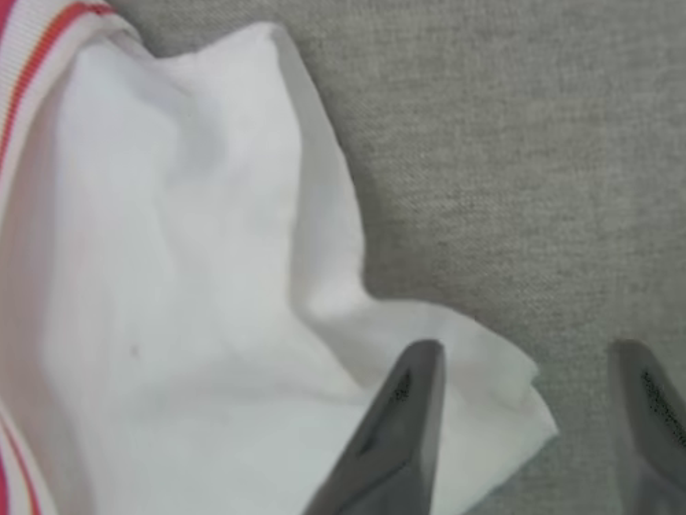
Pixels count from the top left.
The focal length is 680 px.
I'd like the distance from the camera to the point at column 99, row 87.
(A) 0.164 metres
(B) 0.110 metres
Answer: A
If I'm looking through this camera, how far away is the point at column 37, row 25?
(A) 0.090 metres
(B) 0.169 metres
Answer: B
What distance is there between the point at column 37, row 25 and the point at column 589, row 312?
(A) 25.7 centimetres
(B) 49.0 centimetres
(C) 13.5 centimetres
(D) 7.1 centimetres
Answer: C
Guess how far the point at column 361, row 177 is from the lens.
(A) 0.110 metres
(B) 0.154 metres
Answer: B
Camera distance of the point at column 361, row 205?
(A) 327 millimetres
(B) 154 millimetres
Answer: B
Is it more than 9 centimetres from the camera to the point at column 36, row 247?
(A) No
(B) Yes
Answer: B
